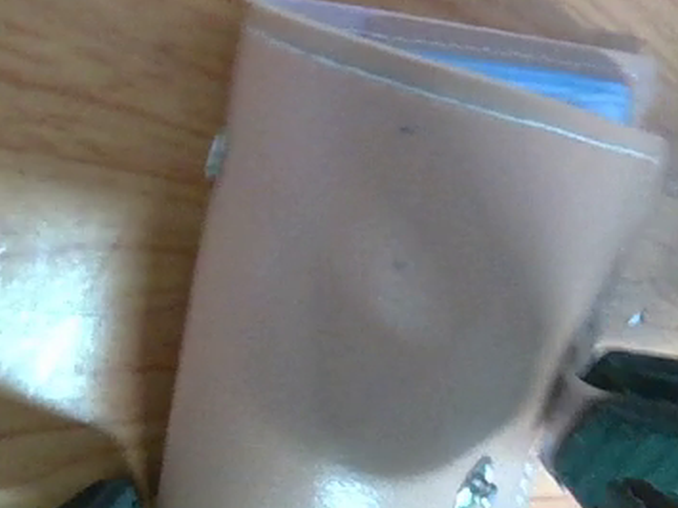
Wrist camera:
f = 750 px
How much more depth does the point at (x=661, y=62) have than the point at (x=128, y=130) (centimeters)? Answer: roughly 5.0 centimetres
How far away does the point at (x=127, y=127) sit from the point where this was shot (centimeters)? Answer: roughly 7.7 centimetres
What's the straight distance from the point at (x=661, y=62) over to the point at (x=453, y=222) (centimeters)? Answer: roughly 7.4 centimetres
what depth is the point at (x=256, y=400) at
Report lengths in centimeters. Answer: roughly 8.2 centimetres
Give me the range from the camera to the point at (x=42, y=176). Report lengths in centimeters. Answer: roughly 7.4 centimetres
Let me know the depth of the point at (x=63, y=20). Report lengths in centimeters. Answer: roughly 6.8 centimetres
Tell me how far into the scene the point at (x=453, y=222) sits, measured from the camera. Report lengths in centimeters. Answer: roughly 7.6 centimetres
